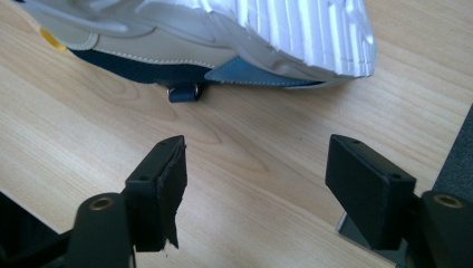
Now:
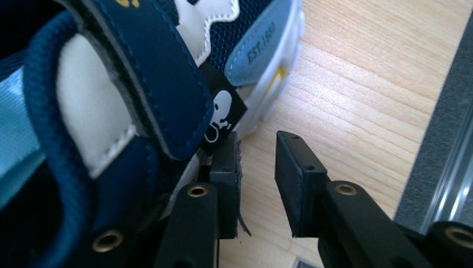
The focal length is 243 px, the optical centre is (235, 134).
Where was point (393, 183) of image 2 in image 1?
[437, 149]
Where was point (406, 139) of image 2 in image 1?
[451, 111]
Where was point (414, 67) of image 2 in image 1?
[461, 50]
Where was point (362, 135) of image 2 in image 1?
[409, 107]
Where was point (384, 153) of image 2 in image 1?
[429, 123]
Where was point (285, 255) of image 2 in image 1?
hidden
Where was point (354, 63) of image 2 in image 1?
[403, 47]
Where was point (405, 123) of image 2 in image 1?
[451, 98]
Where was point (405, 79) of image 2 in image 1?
[452, 61]
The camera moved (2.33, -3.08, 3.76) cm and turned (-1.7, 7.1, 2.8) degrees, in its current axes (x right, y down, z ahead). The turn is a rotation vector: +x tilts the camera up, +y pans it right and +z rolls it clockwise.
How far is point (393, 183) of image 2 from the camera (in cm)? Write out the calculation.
Same point in image 1: (437, 149)
Lens distortion: small
With the camera's turn undone = (437, 149) rotated by (1.7, -7.1, -2.8) degrees = (391, 132)
Parallax in y = 132 − 183 = -51 px
Pixels from centre = 132 − 134 = -2 px
Depth = (focal length × move down − pixels from centre × move ahead) / parallax = (243 × (-3.08) − (-2) × 3.76) / (-51) = (-748.44 − (-7.52)) / (-51) = -740.92 / (-51) = 14.5 cm
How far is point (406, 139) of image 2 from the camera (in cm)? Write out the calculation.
Same point in image 1: (451, 111)
Lens distortion: small
With the camera's turn undone = (451, 111) rotated by (1.7, -7.1, -2.8) degrees = (402, 97)
Parallax in y = 97 − 139 = -42 px
Pixels from centre = 97 − 134 = -37 px
Depth = (focal length × move down − pixels from centre × move ahead) / parallax = (243 × (-3.08) − (-37) × 3.76) / (-42) = (-748.44 − (-139.12)) / (-42) = -609.32 / (-42) = 14.5 cm
